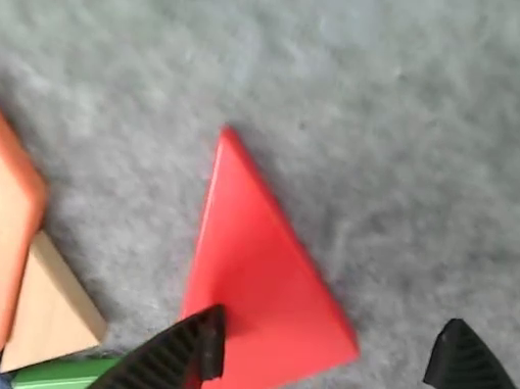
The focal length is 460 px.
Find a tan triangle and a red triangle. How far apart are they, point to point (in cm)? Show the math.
Tan triangle: pixel (57, 321), depth ≈ 12.0 cm
Red triangle: pixel (289, 331), depth ≈ 12.2 cm
Gap in the image plane ≈ 6.0 cm
Depth gap = 12.2 - 12.0 = 0.2 cm
Distance = sqrt(gap in the image plane^2 + depth gap^2) = sqrt(6.0^2 + 0.2^2) = 6.0 cm
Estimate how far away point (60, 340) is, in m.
0.124
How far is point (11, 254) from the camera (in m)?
0.109
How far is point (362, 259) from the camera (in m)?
0.111
